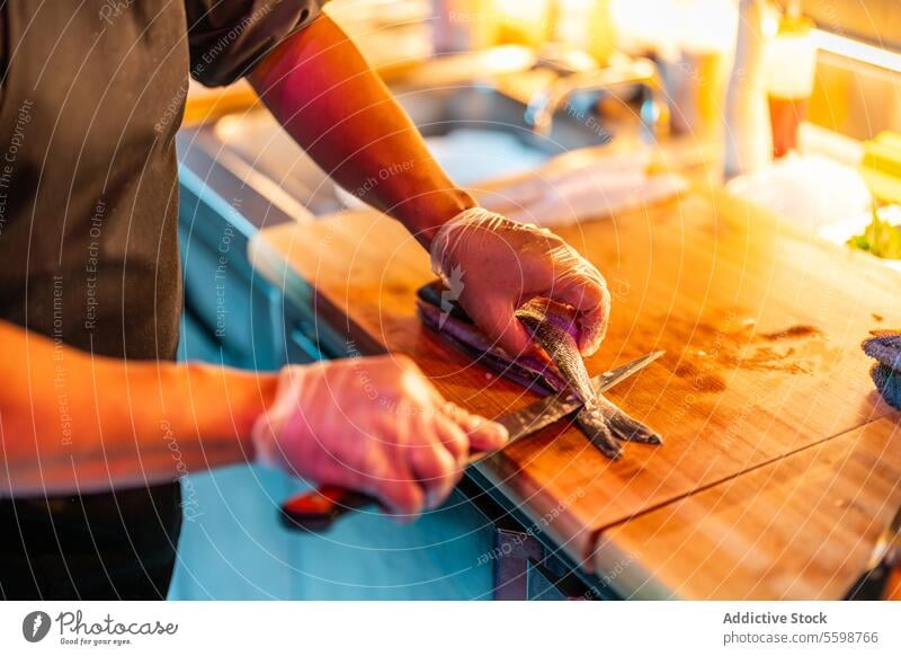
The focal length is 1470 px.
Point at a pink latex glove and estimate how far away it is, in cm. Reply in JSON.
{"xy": [372, 430], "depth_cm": 97.8}
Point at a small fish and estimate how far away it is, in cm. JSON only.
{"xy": [537, 369], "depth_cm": 108.7}
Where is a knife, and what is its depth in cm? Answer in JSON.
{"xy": [515, 425], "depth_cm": 103.6}
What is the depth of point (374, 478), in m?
1.00
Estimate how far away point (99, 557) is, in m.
1.15
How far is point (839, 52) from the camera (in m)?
1.47
